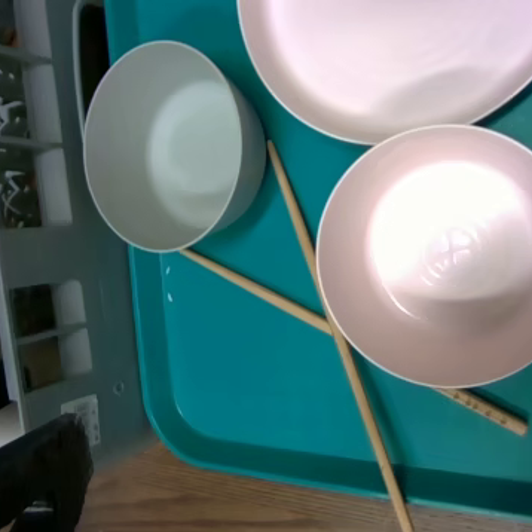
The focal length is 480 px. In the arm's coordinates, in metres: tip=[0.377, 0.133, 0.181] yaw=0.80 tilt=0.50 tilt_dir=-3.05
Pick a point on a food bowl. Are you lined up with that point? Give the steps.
Food bowl: pixel (452, 250)
Where the gripper would land: (449, 297)
Gap right in the picture ~ 0.000 m
Gap up in the picture ~ 0.025 m
Picture right, in the arm's axes = (cos(yaw), sin(yaw)) = (cos(0.80), sin(0.80)) = (0.697, 0.717)
Picture up, in the arm's axes = (-sin(yaw), cos(yaw)) = (-0.717, 0.697)
Move = gap right * picture right + gap up * picture up = 0.000 * (0.697, 0.717) + 0.025 * (-0.717, 0.697) = (-0.018, 0.017) m
New position = tip + move = (0.377, 0.133) + (-0.018, 0.017) = (0.359, 0.150) m
Length of the move = sqrt((-0.018)**2 + 0.017**2) = 0.025 m
Lined up (within 0.02 m)? 0.025 >= 0.02, so no
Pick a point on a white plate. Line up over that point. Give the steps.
White plate: pixel (379, 67)
Where the gripper would land: (449, 297)
Gap right in the picture ~ -0.041 m
Gap up in the picture ~ 0.124 m
Picture right, in the arm's axes = (cos(yaw), sin(yaw)) = (cos(0.80), sin(0.80)) = (0.697, 0.717)
Picture up, in the arm's axes = (-sin(yaw), cos(yaw)) = (-0.717, 0.697)
Move = gap right * picture right + gap up * picture up = -0.041 * (0.697, 0.717) + 0.124 * (-0.717, 0.697) = (-0.117, 0.057) m
New position = tip + move = (0.377, 0.133) + (-0.117, 0.057) = (0.260, 0.190) m
Length of the move = sqrt((-0.117)**2 + 0.057**2) = 0.130 m
Lined up before moving (within 0.02 m)? 0.130 >= 0.02, so no
